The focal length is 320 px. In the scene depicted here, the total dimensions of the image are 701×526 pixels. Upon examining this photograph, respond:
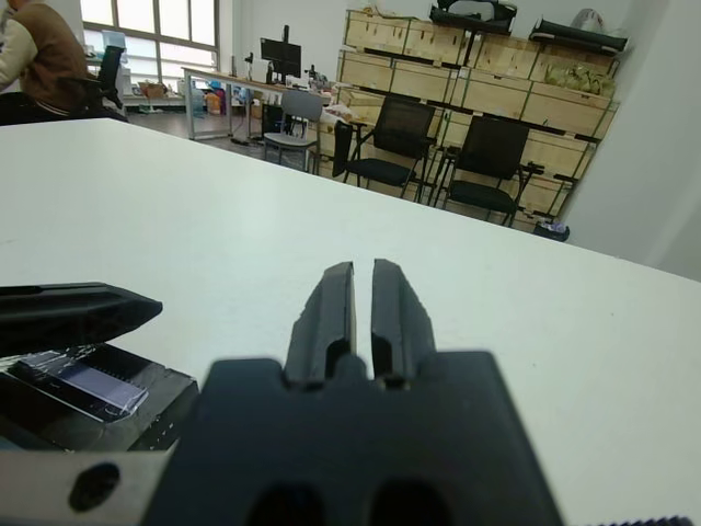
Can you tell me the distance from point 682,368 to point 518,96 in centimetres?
285.2

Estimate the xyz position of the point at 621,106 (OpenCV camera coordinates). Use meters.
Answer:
(1.842, -1.237, 2.261)

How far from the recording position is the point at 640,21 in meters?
2.251

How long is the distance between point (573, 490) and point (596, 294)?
0.333 m

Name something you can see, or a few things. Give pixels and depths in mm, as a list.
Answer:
- seated person [38,60]: 1657 mm

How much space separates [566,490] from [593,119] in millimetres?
3088

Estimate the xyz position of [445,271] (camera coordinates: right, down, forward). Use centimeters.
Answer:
(10.4, -1.2, 40.3)

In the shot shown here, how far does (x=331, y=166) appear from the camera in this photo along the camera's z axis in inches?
116.15

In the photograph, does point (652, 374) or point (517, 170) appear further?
point (517, 170)

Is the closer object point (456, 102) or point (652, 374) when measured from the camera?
point (652, 374)

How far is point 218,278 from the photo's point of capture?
297mm

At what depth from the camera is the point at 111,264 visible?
28.3 cm

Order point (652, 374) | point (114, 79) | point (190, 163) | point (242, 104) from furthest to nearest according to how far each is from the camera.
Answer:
1. point (242, 104)
2. point (114, 79)
3. point (190, 163)
4. point (652, 374)

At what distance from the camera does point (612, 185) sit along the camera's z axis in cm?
238.3

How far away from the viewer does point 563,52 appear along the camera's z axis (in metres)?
2.490

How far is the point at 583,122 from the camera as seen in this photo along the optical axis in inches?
96.75

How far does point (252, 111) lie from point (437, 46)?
2739 millimetres

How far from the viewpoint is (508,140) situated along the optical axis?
7.872 ft
